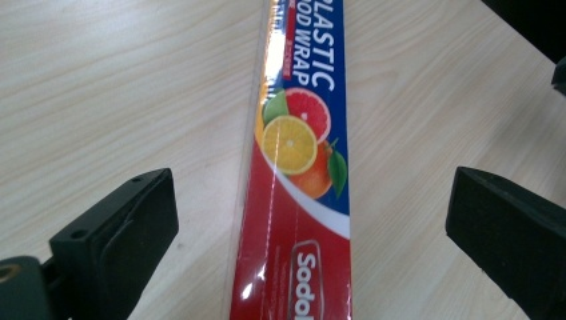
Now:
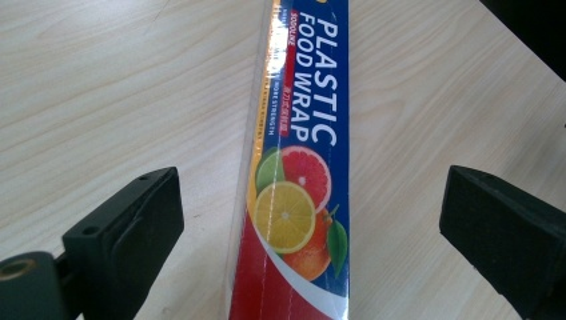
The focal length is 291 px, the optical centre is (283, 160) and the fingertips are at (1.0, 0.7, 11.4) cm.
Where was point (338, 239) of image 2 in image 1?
[338, 166]
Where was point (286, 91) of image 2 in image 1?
[288, 43]
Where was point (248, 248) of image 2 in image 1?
[258, 170]
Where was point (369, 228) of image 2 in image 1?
[367, 181]
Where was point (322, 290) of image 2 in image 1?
[326, 207]
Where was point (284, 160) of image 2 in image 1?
[287, 98]
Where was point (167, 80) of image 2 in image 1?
[178, 49]
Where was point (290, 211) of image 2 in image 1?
[294, 140]
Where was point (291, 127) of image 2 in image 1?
[293, 72]
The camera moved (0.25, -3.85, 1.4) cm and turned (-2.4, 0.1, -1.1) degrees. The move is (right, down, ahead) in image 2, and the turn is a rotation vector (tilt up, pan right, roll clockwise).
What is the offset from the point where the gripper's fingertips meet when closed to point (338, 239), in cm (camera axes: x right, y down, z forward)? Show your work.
In image 1: (338, 166)
Lens distortion: small
Without the rotation = (338, 166) rotated by (2.4, -0.1, 1.1) degrees = (337, 155)
Disparity in y = 155 - 239 = -84 px
Pixels from centre = 155 - 160 = -5 px
Depth = (focal length · move down - pixels from centre · move ahead) / disparity = (291 · (-3.85) - (-5) · 1.4) / (-84) = (-1120.35 - (-7)) / (-84) = -1113.35 / (-84) = 13.3 cm
Right of the camera = (x - centre x) · depth / focal length = (338 - 283) · 13.3 / 291 = 2.5 cm
Down from the camera = (y - centre y) · depth / focal length = (239 - 160) · 13.3 / 291 = 3.6 cm
Offset = (right, down, depth) - fingertips = (2.5, 3.6, 13.3) - (1.0, 0.7, 11.4) = (1.5, 2.9, 1.9) cm
Is that point where the fingertips would close? no
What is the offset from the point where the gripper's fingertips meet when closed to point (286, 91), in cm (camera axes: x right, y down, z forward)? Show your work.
In image 1: (288, 43)
Lens distortion: small
Without the rotation = (288, 43) rotated by (2.4, -0.1, 1.1) degrees = (290, 29)
Disparity in y = 29 - 91 = -62 px
Pixels from centre = 29 - 160 = -131 px
Depth = (focal length · move down - pixels from centre · move ahead) / disparity = (291 · (-3.85) - (-131) · 1.4) / (-62) = (-1120.35 - (-183.4)) / (-62) = -936.95 / (-62) = 15.1 cm
Right of the camera = (x - centre x) · depth / focal length = (286 - 283) · 15.1 / 291 = 0.2 cm
Down from the camera = (y - centre y) · depth / focal length = (91 - 160) · 15.1 / 291 = -3.6 cm
Offset = (right, down, depth) - fingertips = (0.2, -3.6, 15.1) - (1.0, 0.7, 11.4) = (-0.8, -4.3, 3.7) cm
Is that point where the fingertips would close? no
